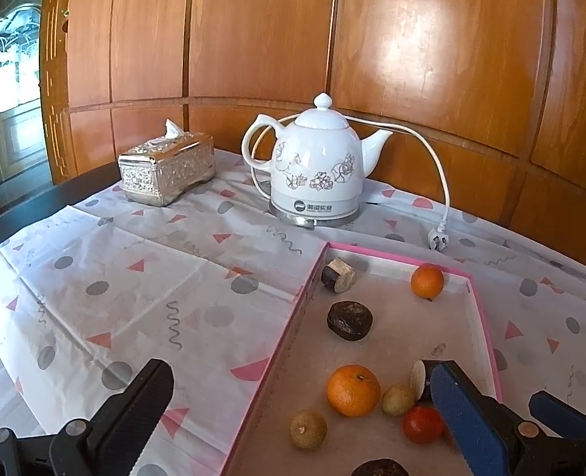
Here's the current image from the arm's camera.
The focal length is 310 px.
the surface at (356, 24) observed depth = 467 mm
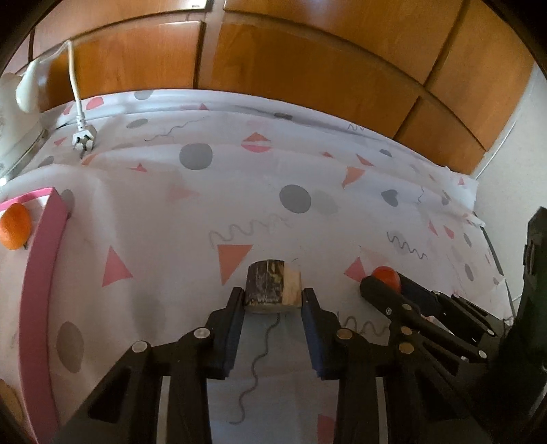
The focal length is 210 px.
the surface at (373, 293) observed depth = 137 mm
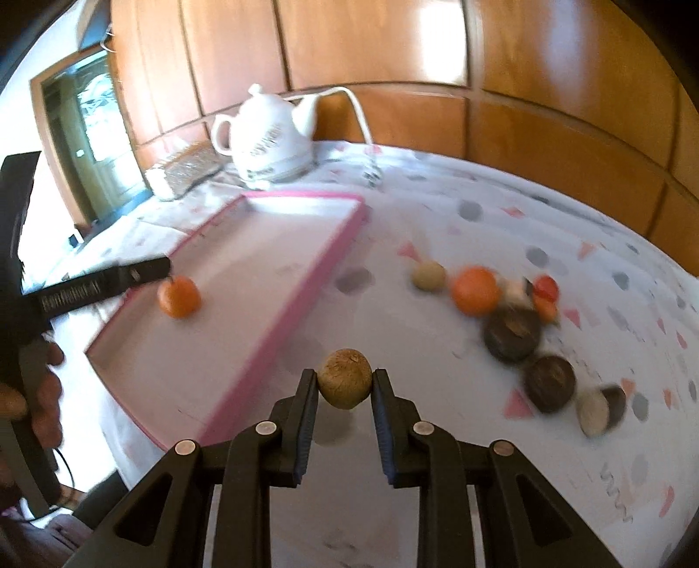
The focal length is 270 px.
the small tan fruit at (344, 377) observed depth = 108 mm
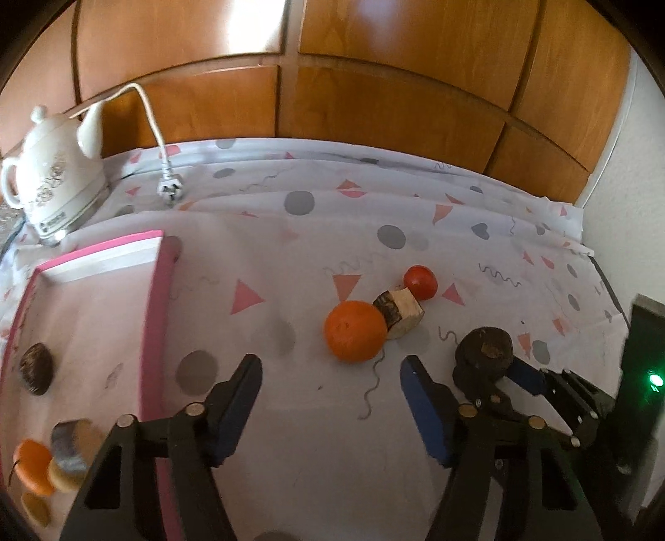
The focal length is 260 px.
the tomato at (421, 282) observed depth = 199 mm
